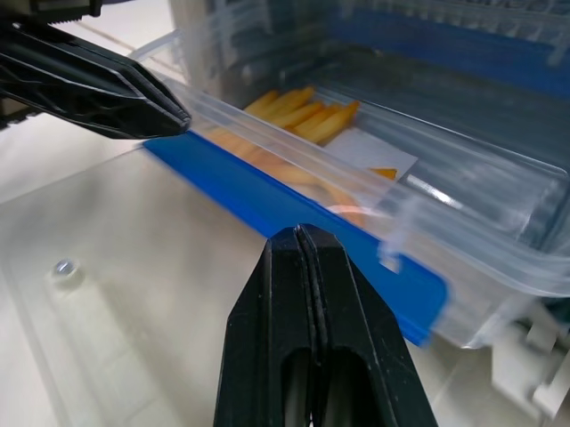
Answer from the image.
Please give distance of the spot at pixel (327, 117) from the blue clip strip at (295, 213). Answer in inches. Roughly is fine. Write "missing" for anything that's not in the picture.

5

